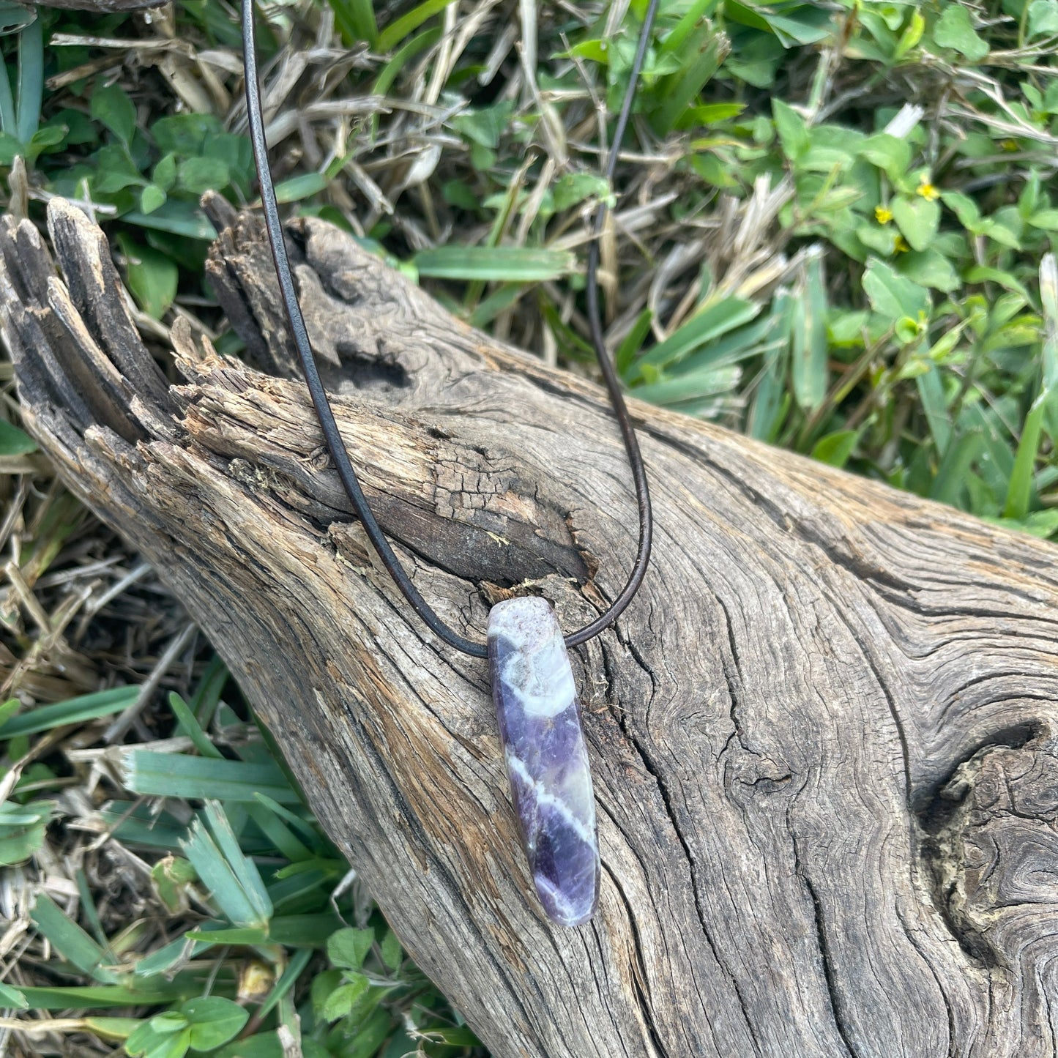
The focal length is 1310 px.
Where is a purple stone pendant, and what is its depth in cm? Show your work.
Pixel: (546, 755)
Opposite edges: (518, 599), (575, 922)
Apparent size = sqrt((575 - 518)^2 + (922 - 599)^2) = 328 px
Real size: about 5.1 cm
Distance from the camera = focal length * real size / apparent size = 1310 * 5.1 / 328 = 20.4 cm
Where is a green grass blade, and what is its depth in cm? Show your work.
Pixel: (204, 777)
Opposite edges: (121, 768), (299, 798)
Apparent size = sqrt((299 - 121)^2 + (798 - 768)^2) = 181 px
Real size: about 3.4 cm
Distance from the camera = focal length * real size / apparent size = 1310 * 3.4 / 181 = 24.6 cm
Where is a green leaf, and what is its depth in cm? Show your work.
Pixel: (102, 996)
Opposite edges: (25, 998), (187, 991)
Apparent size = sqrt((187 - 25)^2 + (998 - 991)^2) = 162 px
Real size: about 3.0 cm
Distance from the camera = focal length * real size / apparent size = 1310 * 3.0 / 162 = 24.3 cm
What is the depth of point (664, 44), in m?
0.277
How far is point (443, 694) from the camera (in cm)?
21.0
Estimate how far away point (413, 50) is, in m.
0.275
